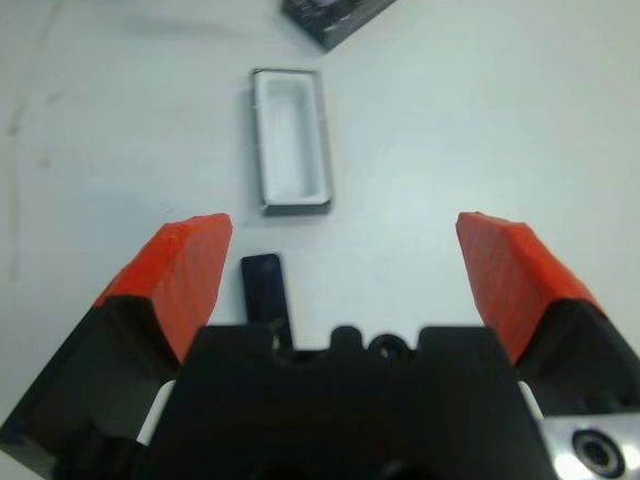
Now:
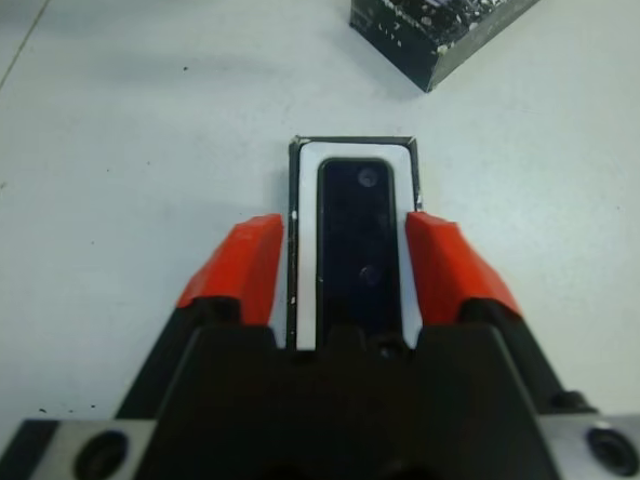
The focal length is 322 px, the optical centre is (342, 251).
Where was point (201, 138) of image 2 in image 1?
[191, 71]
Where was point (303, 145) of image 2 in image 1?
[256, 73]
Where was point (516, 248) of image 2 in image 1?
[374, 137]
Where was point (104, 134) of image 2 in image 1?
[126, 65]
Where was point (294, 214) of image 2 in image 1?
[254, 108]
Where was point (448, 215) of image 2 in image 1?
[338, 120]
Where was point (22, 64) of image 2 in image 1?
[59, 18]
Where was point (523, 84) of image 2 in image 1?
[379, 53]
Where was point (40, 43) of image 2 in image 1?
[71, 6]
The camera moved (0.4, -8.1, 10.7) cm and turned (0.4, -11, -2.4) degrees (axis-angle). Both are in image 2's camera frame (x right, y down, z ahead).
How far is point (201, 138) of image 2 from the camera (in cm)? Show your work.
Match in image 1: (191, 71)
Lens distortion: small
Without the rotation = (191, 71) rotated by (-0.4, 11, 2.4) degrees = (268, 81)
Parallax in x = 268 - 201 = 67 px
Pixels from centre = 268 - 342 = -74 px
Depth = (focal length * move right - pixels from centre * move ahead) / parallax = (322 * 0.4 - (-74) * 10.7) / 67 = (128.8 - (-791.8)) / 67 = 920.6 / 67 = 13.7 cm
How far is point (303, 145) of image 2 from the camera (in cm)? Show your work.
Match in image 1: (256, 73)
Lens distortion: small
Without the rotation = (256, 73) rotated by (-0.4, 11, 2.4) degrees = (327, 79)
Parallax in y = 79 - 145 = -66 px
Pixels from centre = 79 - 251 = -172 px
Depth = (focal length * move down - pixels from centre * move ahead) / parallax = (322 * (-8.1) - (-172) * 10.7) / (-66) = (-2608.2 - (-1840.4)) / (-66) = -767.8 / (-66) = 11.6 cm
